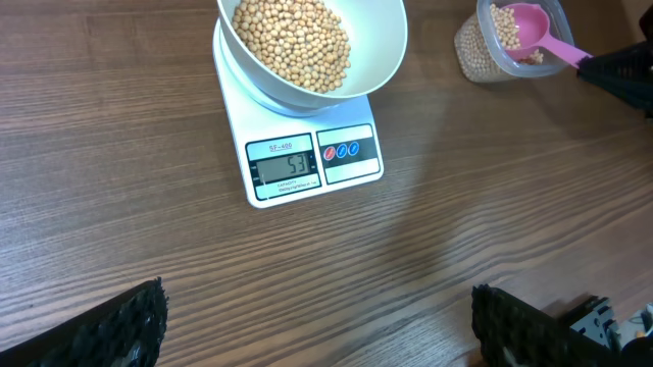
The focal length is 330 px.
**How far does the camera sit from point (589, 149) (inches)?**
The camera is 21.8 in from point (589, 149).

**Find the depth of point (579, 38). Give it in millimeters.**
Around 603 mm.

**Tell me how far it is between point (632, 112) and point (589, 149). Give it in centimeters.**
18.4 cm or so.

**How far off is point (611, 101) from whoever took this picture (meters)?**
I'd estimate 0.609 m.

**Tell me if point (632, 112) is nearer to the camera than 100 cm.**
Yes.

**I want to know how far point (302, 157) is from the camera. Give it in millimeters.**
Point (302, 157) sits about 324 mm away.

